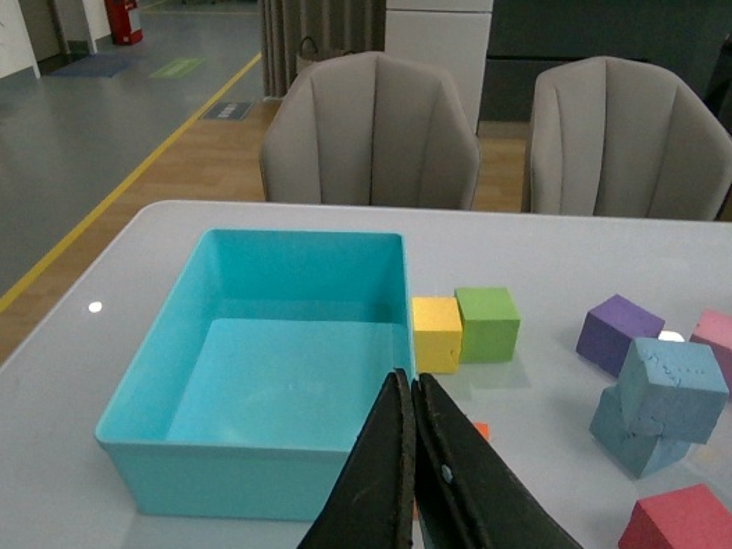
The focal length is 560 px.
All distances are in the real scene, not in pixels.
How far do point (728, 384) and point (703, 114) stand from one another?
2.627 ft

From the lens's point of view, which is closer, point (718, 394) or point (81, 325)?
point (718, 394)

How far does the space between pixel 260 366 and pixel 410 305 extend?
18.8cm

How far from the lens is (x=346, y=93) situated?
1183 millimetres

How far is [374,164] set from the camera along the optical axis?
1.237 m

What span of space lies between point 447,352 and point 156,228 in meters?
0.539

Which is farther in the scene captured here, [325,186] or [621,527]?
[325,186]

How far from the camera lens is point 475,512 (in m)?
0.066

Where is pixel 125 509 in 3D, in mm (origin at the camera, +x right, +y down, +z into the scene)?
(-200, 196, 455)

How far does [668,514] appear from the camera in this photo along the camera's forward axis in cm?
39.4

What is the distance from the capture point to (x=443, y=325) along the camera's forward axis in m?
0.571

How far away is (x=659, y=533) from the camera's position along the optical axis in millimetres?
386

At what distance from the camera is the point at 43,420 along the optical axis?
1.759 ft

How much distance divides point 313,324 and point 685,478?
0.406 meters

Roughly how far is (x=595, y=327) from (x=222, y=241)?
0.430m

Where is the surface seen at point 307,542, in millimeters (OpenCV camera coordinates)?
(-7, 30, 62)

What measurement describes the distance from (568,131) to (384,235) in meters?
0.719

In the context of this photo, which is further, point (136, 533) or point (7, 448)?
point (7, 448)

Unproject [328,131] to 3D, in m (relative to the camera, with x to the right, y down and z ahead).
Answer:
(-0.082, -0.313, 1.214)

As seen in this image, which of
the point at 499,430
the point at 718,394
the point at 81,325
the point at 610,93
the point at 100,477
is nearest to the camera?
the point at 718,394

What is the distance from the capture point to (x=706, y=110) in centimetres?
114.8

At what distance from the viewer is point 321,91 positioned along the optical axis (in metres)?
1.187

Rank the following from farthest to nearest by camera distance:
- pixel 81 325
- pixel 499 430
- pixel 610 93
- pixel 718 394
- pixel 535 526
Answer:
pixel 610 93 → pixel 81 325 → pixel 499 430 → pixel 718 394 → pixel 535 526
